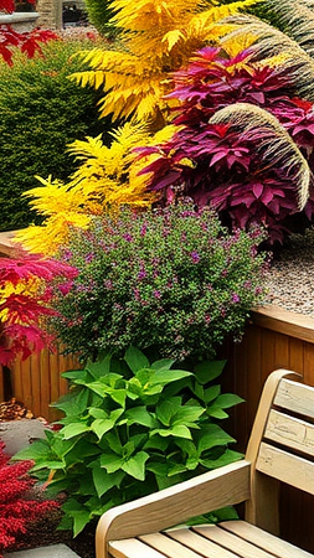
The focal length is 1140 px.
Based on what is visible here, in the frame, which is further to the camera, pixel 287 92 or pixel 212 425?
pixel 287 92

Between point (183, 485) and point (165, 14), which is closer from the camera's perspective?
point (183, 485)

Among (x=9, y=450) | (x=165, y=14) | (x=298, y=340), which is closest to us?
(x=298, y=340)

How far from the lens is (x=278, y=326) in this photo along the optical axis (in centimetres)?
400

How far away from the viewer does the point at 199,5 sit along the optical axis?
235 inches

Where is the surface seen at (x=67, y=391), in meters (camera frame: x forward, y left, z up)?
(5.32, 0.42, -0.52)

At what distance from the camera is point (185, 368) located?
13.7ft

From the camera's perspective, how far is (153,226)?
4.36 metres

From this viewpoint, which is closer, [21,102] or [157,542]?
[157,542]

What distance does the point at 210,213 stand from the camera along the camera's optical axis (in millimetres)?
4408

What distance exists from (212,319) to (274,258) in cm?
92

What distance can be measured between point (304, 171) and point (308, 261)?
75 centimetres

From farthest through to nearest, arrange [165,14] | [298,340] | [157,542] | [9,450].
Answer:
1. [165,14]
2. [9,450]
3. [298,340]
4. [157,542]

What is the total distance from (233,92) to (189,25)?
89cm

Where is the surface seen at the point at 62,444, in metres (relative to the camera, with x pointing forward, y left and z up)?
(4.03, 0.34, -0.59)

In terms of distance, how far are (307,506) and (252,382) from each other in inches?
23.7

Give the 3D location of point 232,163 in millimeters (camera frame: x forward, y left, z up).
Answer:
(4606, -301, 456)

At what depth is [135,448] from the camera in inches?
154

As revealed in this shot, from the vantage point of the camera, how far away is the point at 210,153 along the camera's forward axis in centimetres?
466

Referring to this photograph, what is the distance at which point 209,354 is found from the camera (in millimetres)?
4234

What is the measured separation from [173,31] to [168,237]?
1.65m

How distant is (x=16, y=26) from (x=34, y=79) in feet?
21.6

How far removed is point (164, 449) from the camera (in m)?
3.91
